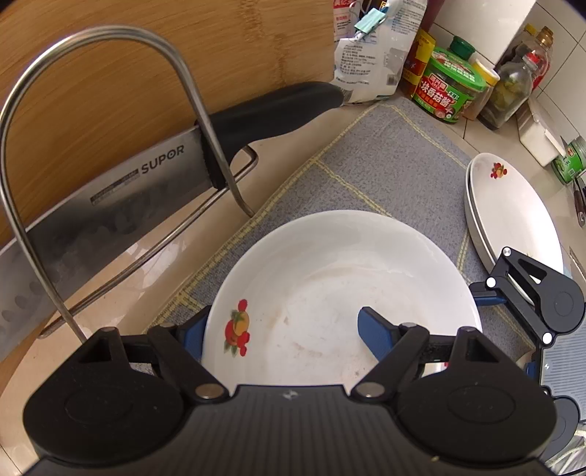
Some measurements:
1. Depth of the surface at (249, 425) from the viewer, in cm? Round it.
5 cm.
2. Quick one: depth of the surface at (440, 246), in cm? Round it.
21 cm.
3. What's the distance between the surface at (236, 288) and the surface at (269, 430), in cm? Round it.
9 cm.
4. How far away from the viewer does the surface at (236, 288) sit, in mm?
135 mm.
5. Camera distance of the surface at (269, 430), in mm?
48 mm.
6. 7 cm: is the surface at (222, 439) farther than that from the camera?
No.
